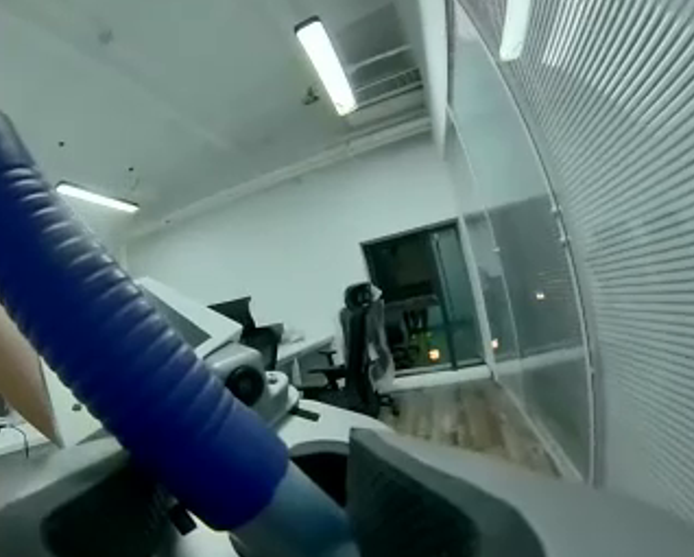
the camera and the spot at (444, 265) more than 5.7m apart?
Options: Yes | No
No
How long would a straight line from the spot at (249, 175) to the spot at (326, 138) be?
Options: 1.87m | 3.10m | 1.13m
1.13m
In this picture, how far from the camera is the spot at (492, 125)?
Options: 1.67m | 2.46m
1.67m
What's the depth of the spot at (326, 219) in this frame?
Options: 2.20m | 4.10m
4.10m
What depth would a depth sensor at the camera report for the spot at (315, 320)?
Options: 8.59m | 5.96m | 4.13m
4.13m
In this picture, how far from the camera is the spot at (326, 138)?
Options: 2.14m | 3.98m | 1.15m
3.98m
Out of the spot at (321, 387) and the spot at (249, 175), which one is the farther away?
Options: the spot at (249, 175) | the spot at (321, 387)
the spot at (249, 175)
